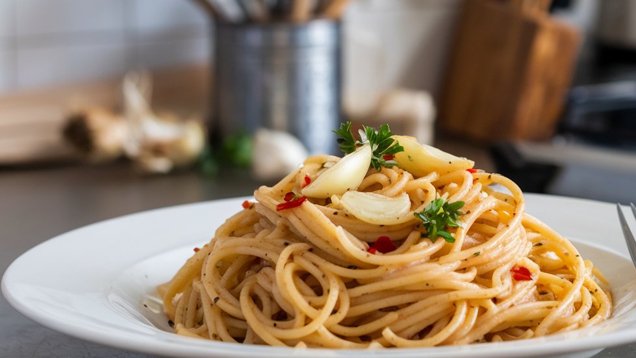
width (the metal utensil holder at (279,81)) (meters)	0.130
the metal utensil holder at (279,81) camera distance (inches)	59.1
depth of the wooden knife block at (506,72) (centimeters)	173.0
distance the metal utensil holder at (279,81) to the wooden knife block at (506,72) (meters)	0.332
